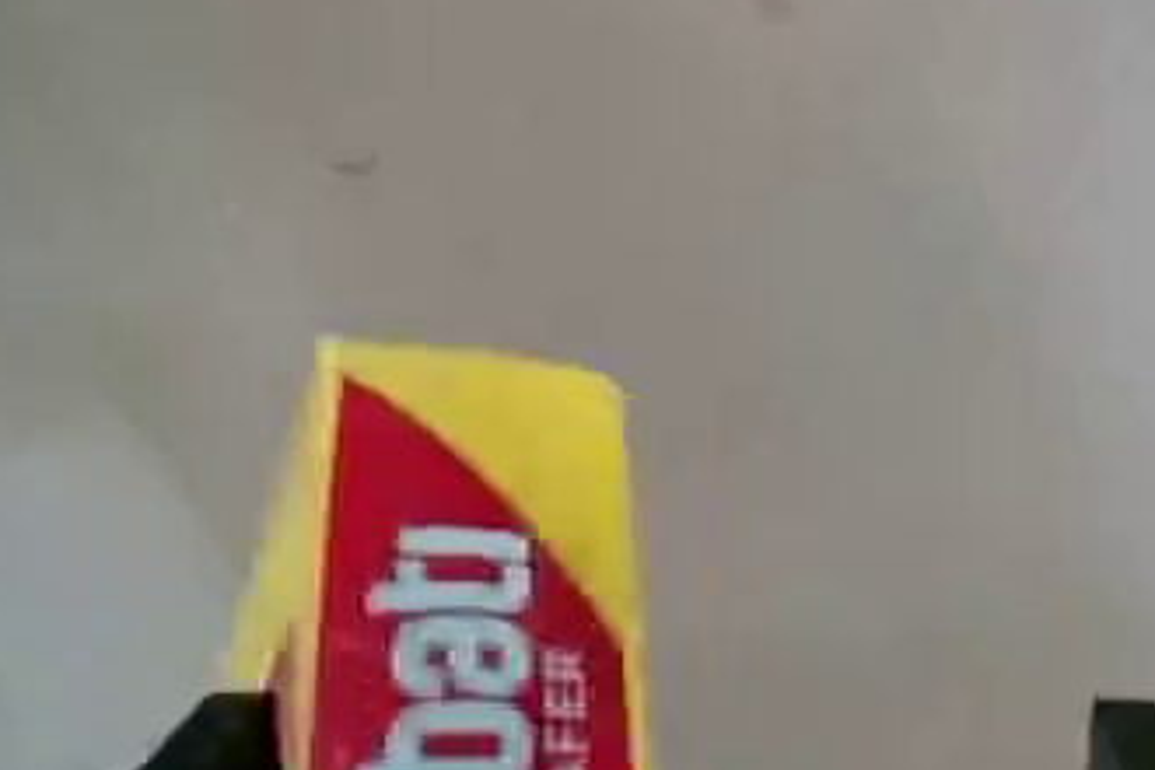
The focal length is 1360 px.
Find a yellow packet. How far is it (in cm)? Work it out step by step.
Position in the image: (439, 624)
Edge pixels: (282, 722), (646, 719)
Size in pixels = √((646 − 282)² + (722 − 719)²) = 364 px
True size ≈ 3.4 cm
Depth = focal length × true size ÷ size in pixels = 1360 × 3.4 ÷ 364 = 12.7 cm
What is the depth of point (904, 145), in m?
0.595
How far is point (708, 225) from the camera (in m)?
0.615
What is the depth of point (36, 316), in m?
0.647
